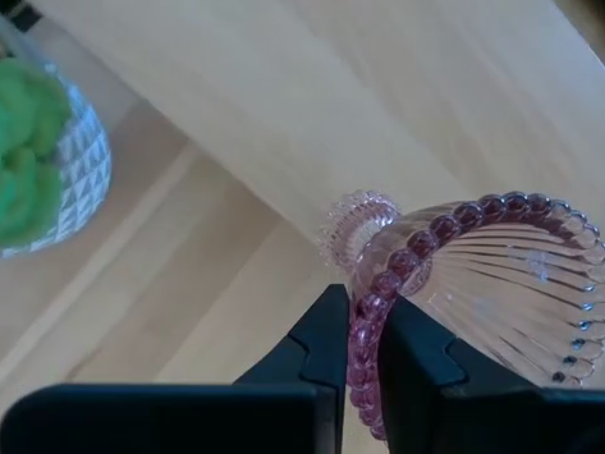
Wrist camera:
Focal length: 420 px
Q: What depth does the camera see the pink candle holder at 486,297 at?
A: 12.6 cm
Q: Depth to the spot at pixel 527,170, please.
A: 22.8 cm
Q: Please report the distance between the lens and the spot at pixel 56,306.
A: 30.5 cm
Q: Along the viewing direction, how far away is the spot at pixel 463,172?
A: 21.8 cm
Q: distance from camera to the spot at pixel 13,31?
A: 19.0 cm
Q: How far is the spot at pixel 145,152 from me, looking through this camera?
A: 31.7 cm
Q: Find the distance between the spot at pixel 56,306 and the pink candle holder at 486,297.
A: 29.8 cm
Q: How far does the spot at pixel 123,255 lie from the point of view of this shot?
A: 31.6 cm
